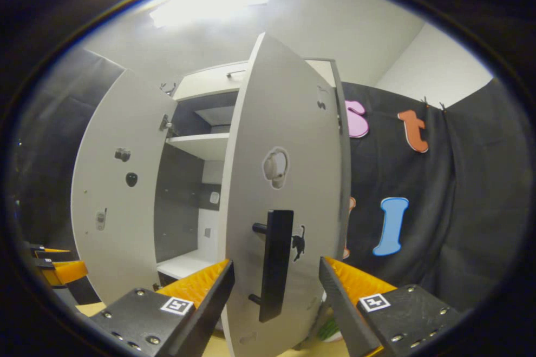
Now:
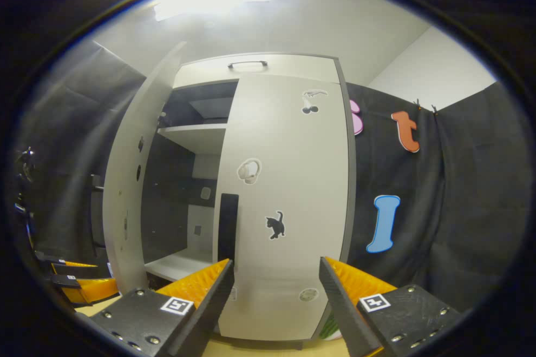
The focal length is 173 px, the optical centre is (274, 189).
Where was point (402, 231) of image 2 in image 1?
[410, 234]
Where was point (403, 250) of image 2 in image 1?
[411, 253]
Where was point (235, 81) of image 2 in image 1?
[236, 90]
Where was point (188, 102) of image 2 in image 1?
[194, 112]
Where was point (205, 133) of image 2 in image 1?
[210, 142]
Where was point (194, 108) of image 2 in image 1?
[201, 117]
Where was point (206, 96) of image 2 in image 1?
[210, 105]
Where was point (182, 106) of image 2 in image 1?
[188, 116]
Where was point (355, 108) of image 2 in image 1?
[360, 109]
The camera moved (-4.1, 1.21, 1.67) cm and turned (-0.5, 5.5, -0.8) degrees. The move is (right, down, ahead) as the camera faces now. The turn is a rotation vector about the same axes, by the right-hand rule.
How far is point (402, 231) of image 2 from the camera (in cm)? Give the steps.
In image 1: (410, 234)
Lens distortion: too large to triangulate
Estimated depth ≈ 65.4 cm
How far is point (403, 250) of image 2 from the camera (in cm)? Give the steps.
In image 1: (411, 253)
Lens distortion: too large to triangulate
Estimated depth ≈ 64.9 cm
